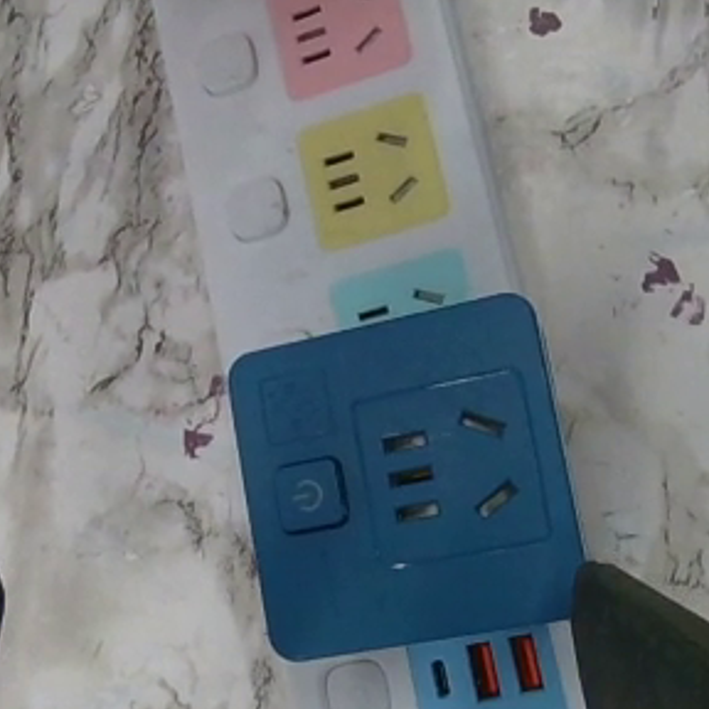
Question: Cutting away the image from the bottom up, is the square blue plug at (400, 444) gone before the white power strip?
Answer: Yes

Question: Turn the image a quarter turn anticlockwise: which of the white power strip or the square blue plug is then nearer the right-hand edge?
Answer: The square blue plug

